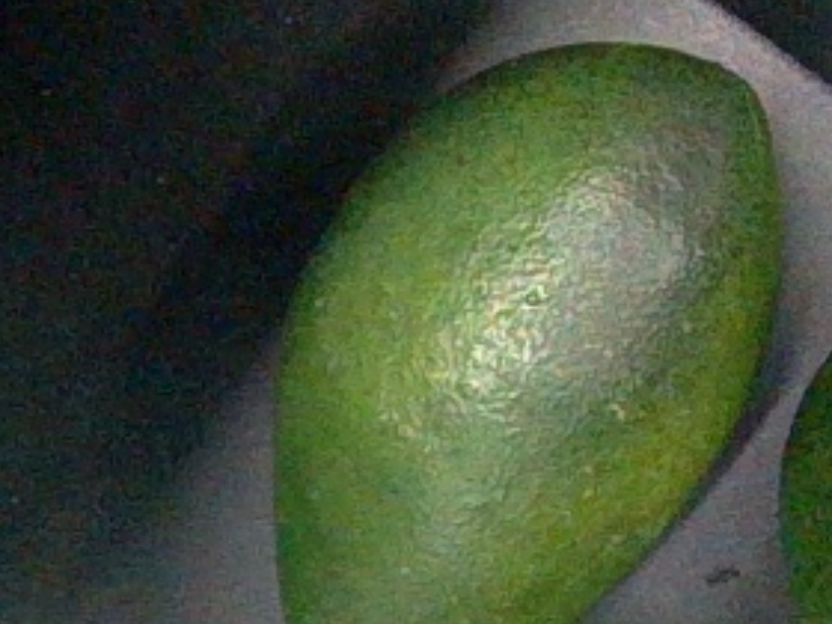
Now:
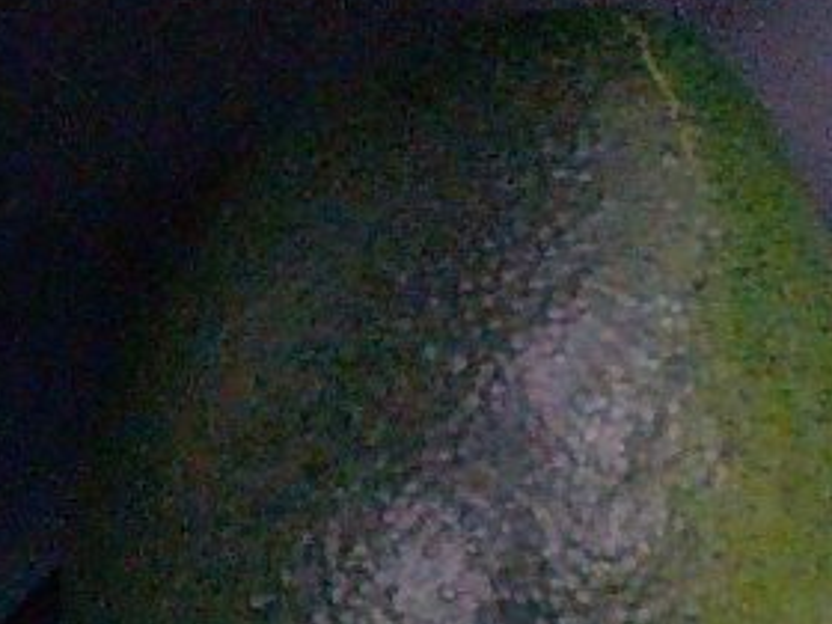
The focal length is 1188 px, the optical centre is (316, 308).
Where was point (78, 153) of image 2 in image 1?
[111, 53]
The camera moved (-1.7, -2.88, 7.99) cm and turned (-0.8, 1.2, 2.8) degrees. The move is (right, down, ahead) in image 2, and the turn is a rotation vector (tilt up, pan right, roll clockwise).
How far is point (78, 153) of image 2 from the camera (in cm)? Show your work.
Same point in image 1: (111, 53)
Lens distortion: small
Corrected for the turn = (111, 53) rotated by (0.8, -1.2, -2.8) degrees = (72, 46)
Disparity in y = 46 - 153 = -107 px
Pixels from centre = 46 - 308 = -262 px
Depth = (focal length * move down - pixels from centre * move ahead) / disparity = (1188 * (-2.88) - (-262) * 7.99) / (-107) = (-3421.44 - (-2093.38)) / (-107) = -1328.06 / (-107) = 12.4 cm
